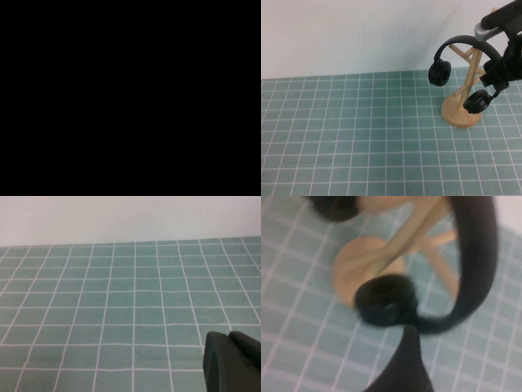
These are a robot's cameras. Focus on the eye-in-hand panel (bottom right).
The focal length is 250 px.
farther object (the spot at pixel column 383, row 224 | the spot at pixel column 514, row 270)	spot at pixel column 514, row 270
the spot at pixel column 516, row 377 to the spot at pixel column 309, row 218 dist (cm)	44.8
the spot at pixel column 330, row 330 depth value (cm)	34.8
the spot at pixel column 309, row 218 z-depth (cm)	38.1
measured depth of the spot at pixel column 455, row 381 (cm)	40.0
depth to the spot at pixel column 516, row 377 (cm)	45.0
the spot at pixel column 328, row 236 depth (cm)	38.5
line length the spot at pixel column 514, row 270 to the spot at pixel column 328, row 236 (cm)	38.8
